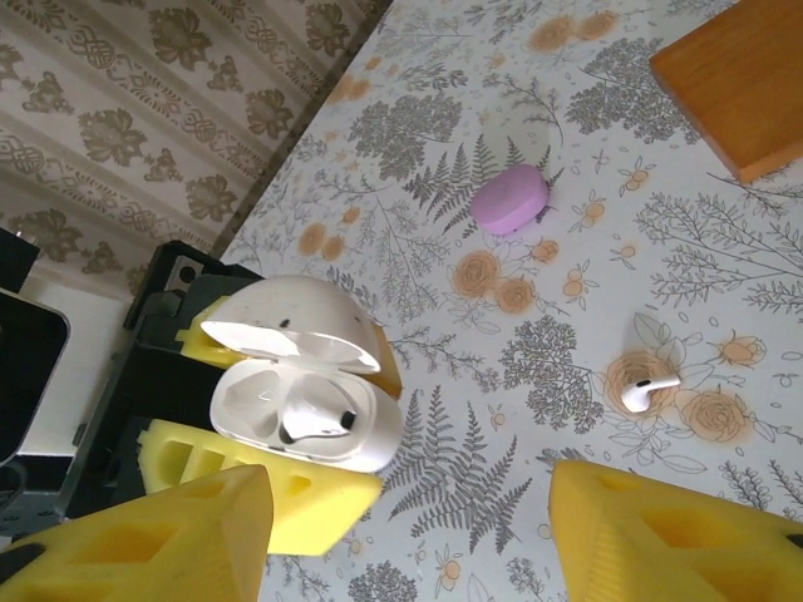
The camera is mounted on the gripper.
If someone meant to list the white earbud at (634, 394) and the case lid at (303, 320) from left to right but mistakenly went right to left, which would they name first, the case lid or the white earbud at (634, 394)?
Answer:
the white earbud
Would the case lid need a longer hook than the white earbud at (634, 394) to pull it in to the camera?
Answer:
no
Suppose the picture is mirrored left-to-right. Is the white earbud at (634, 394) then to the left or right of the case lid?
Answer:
left
